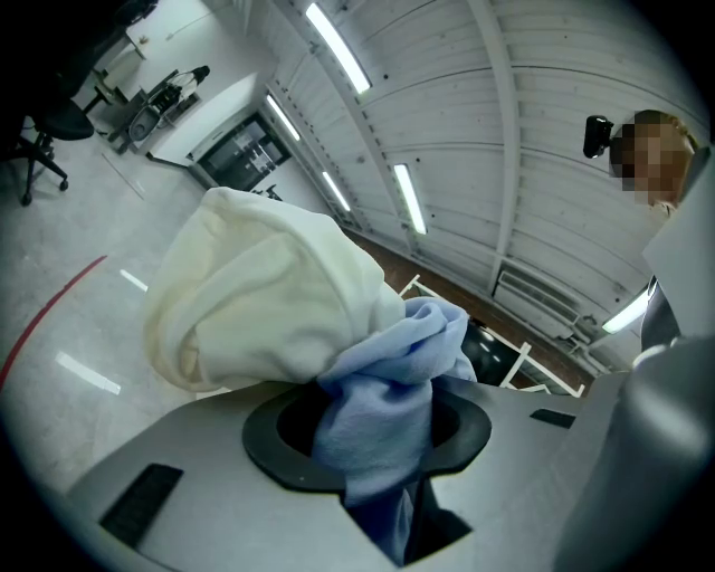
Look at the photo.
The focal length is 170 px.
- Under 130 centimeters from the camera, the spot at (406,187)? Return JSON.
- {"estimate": false}
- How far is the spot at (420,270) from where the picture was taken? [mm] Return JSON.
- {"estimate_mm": 3772}
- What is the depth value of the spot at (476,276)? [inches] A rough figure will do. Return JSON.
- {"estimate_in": 118}
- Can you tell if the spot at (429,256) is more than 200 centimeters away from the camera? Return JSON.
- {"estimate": true}
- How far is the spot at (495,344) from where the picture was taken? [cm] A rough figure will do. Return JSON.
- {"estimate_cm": 180}
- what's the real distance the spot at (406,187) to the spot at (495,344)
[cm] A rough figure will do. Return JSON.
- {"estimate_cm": 244}
